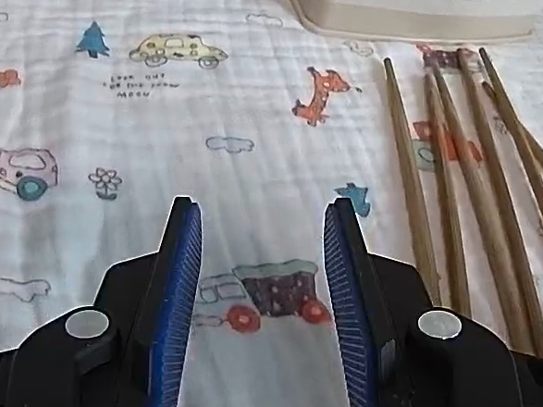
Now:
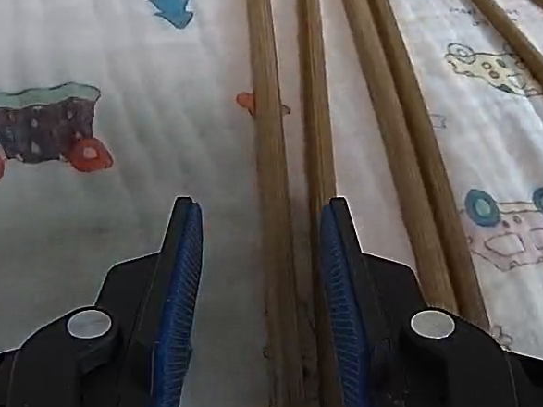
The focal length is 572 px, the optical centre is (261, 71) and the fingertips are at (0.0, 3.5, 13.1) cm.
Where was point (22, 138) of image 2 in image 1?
[267, 300]
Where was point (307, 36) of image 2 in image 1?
[448, 220]
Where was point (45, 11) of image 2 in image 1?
[267, 202]
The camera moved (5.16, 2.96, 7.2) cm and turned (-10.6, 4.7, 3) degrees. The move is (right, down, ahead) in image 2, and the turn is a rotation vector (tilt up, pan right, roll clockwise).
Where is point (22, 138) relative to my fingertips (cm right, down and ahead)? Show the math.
In image 1: (267, 300)
Lens distortion: too large to triangulate
Estimated depth ~ 13.9 cm
Right of the camera ~ -6.2 cm
Down from the camera ~ 1.8 cm
Offset = (right, down, depth) - fingertips = (-6.2, 1.8, 13.9) - (0.0, 3.5, 13.1) = (-6.2, -1.7, 0.8) cm
Would closing now pinch that exact spot? no
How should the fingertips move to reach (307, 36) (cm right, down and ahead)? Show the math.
In image 1: (448, 220)
Lens distortion: too large to triangulate
Estimated depth ~ 18.6 cm
Right of the camera = (x - centre x) * depth / focal length = (307 - 261) * 18.6 / 572 = 1.5 cm
Down from the camera = (y - centre y) * depth / focal length = (36 - 71) * 18.6 / 572 = -1.1 cm
Offset = (right, down, depth) - fingertips = (1.5, -1.1, 18.6) - (0.0, 3.5, 13.1) = (1.5, -4.6, 5.5) cm
Would closing now pinch that exact spot? no
